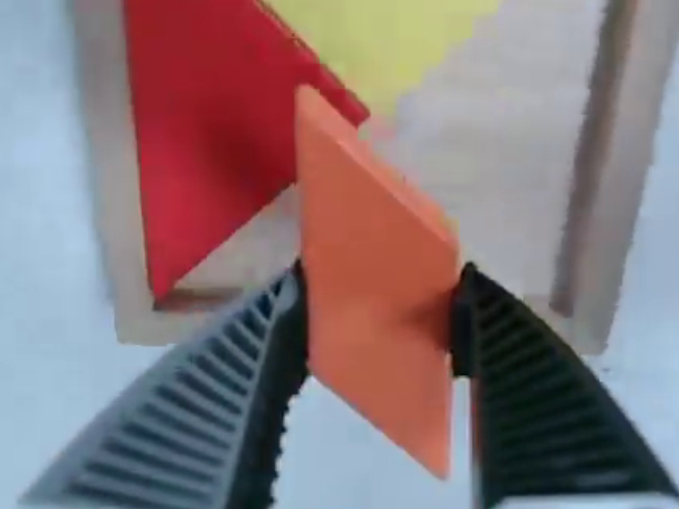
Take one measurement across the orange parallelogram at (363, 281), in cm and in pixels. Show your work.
True size ≈ 2.6 cm
Endpoints: (308, 286), (458, 275)
Size in pixels = sqrt((458 - 308)^2 + (286 - 275)^2) = 150 px
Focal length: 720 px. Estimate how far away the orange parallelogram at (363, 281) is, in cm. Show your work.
Depth = focal length * true size / size in pixels = 720 * 2.6 / 150 = 12.5 cm
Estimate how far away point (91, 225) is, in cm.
17.1
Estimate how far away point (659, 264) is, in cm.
17.3
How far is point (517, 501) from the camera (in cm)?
7.9
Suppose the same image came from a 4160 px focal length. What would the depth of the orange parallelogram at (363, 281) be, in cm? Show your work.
Depth = focal length * true size / size in pixels = 4160 * 2.6 / 150 = 72.1 cm
